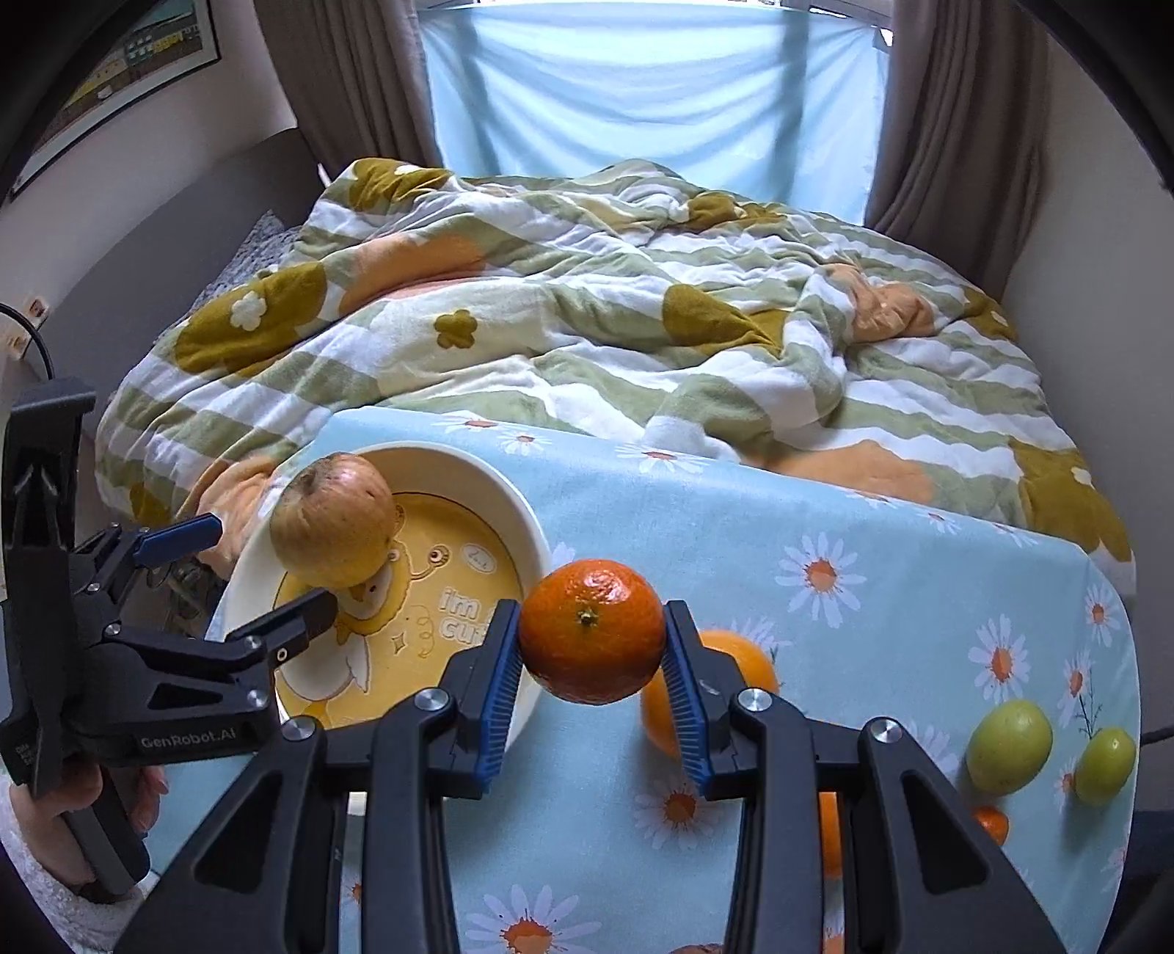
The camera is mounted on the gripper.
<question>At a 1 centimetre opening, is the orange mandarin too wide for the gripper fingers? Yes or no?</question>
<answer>yes</answer>
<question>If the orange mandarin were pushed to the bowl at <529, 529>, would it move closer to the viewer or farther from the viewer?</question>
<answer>farther</answer>
